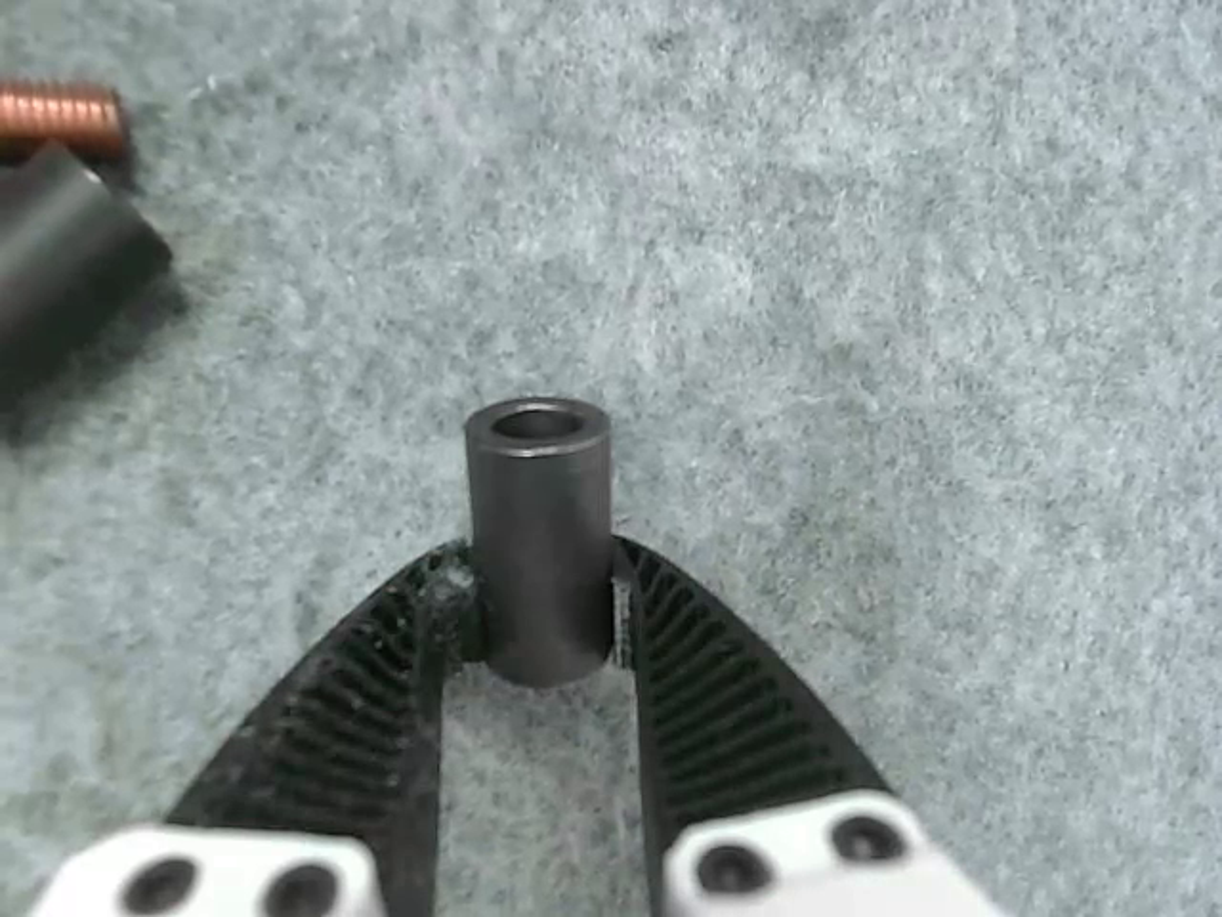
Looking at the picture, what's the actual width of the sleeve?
1.9 cm
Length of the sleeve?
4.0 cm
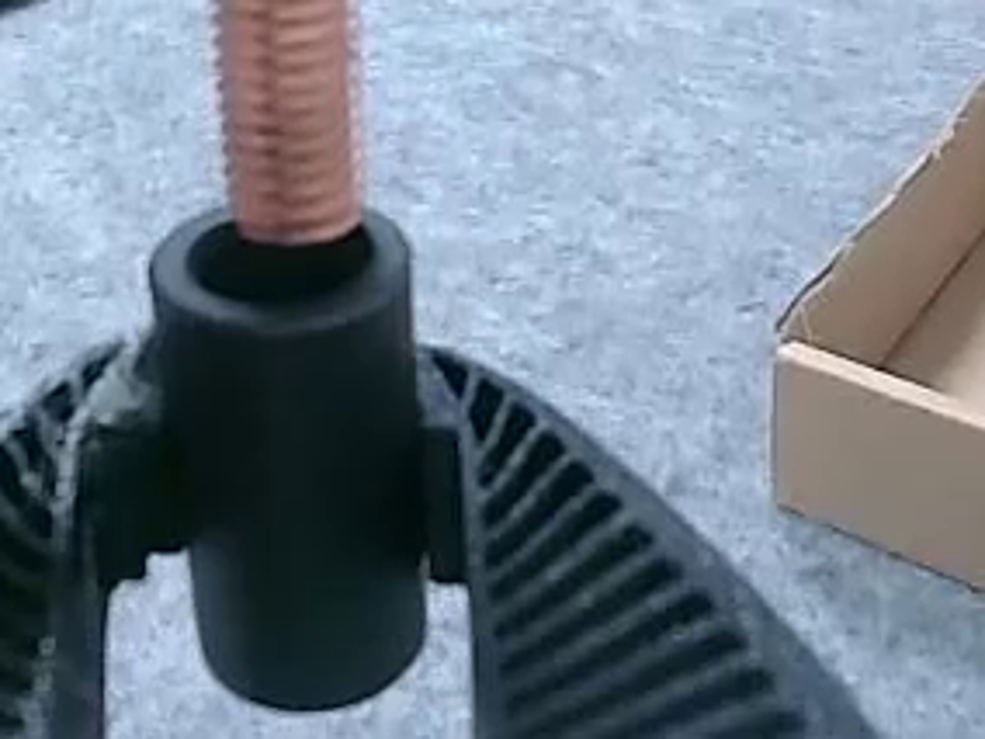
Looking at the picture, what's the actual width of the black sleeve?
2.0 cm
